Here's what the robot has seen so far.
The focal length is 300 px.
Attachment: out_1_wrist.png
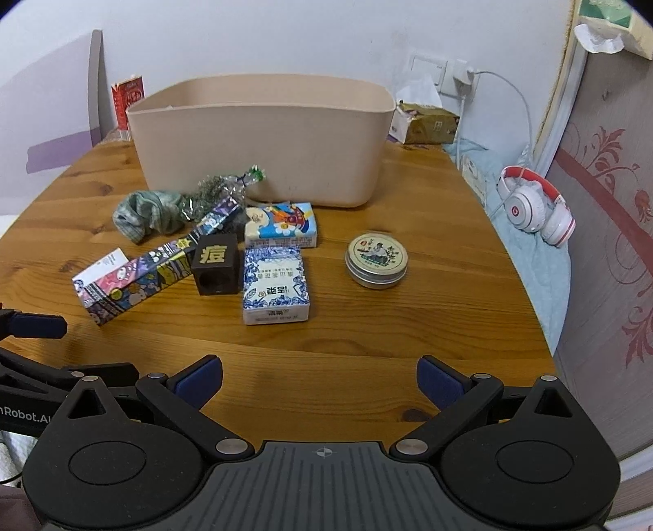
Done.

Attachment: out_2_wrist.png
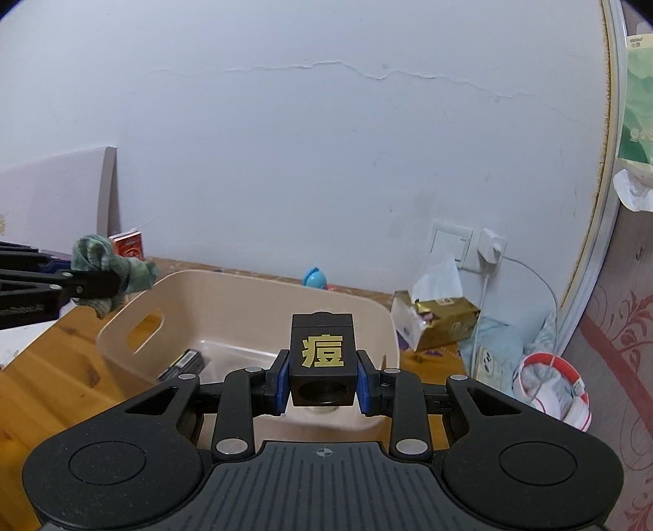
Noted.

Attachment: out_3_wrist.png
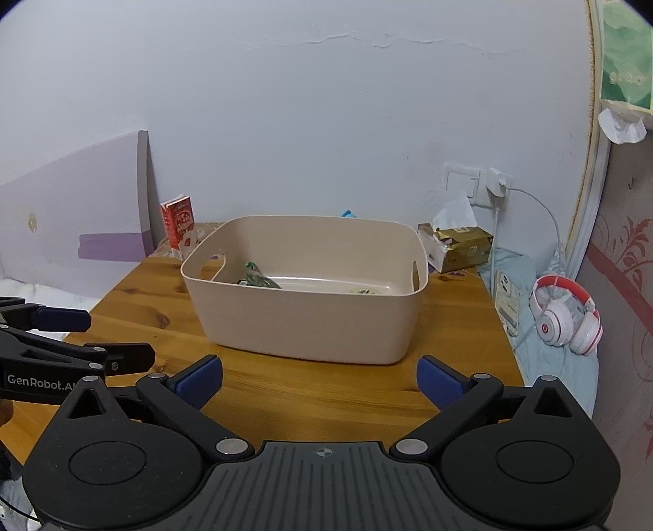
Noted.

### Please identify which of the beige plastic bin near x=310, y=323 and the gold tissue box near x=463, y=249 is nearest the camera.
The beige plastic bin.

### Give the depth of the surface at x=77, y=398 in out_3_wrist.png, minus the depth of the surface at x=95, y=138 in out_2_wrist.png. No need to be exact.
-51 cm.

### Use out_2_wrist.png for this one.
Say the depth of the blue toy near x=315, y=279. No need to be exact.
55 cm.

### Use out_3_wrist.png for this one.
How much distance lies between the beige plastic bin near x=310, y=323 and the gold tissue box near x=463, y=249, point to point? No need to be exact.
36 cm.

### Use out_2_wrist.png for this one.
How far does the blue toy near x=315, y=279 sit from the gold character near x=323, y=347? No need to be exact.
42 cm.

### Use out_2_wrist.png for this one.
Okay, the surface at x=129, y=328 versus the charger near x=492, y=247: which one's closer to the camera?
The surface at x=129, y=328.

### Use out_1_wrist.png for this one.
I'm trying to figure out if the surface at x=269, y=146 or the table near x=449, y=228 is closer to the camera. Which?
The surface at x=269, y=146.

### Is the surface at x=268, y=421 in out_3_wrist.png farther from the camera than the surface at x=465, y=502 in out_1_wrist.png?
Yes.

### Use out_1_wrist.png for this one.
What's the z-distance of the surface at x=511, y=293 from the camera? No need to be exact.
27 cm.

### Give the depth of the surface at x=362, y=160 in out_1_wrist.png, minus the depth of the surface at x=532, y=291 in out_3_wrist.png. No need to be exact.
-26 cm.

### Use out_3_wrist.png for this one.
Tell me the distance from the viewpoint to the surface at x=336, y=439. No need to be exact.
29 cm.

